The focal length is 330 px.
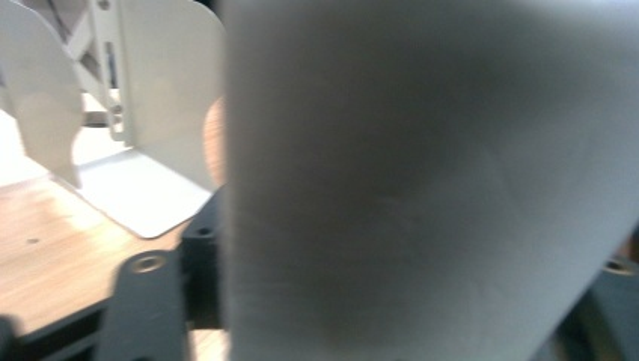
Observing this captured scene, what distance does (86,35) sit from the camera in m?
0.289

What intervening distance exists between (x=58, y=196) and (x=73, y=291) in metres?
0.111

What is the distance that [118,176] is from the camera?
1.056 feet

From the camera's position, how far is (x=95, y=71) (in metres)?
0.315

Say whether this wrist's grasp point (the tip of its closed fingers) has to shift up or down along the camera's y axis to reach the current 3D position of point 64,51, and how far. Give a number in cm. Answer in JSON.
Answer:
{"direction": "up", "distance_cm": 8.9}

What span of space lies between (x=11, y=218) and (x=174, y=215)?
0.382ft

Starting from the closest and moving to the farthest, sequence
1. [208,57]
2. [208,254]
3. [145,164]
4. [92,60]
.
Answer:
1. [208,254]
2. [208,57]
3. [92,60]
4. [145,164]

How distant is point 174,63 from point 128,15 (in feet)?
0.205

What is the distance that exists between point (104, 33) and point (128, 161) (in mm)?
125

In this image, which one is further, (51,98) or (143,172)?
(143,172)

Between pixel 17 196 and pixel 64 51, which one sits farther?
pixel 17 196

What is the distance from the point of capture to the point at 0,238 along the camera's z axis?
237 millimetres

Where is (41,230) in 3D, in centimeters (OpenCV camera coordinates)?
(-21.5, 3.9, 25.0)

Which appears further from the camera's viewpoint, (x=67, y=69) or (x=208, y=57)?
(x=208, y=57)

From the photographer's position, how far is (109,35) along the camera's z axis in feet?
0.987

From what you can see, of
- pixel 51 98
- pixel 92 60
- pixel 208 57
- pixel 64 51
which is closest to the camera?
pixel 64 51

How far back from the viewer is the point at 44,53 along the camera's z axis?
0.700 feet

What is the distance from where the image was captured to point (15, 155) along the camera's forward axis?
0.316 meters

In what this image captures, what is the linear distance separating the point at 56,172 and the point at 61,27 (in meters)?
1.368

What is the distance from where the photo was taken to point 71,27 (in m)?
1.269

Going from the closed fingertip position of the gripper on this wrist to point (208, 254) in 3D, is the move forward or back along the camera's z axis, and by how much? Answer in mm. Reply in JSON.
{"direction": "back", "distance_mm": 38}

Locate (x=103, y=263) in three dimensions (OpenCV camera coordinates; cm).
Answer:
(-16.0, 6.1, 23.9)

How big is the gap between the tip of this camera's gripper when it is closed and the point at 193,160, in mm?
257

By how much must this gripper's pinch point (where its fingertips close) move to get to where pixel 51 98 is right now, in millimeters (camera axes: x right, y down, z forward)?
(-200, -66, 117)

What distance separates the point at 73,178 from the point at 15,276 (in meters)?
0.080

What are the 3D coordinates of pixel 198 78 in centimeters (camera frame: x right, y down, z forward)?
(-10.7, -9.0, 28.6)

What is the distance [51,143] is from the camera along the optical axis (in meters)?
0.255
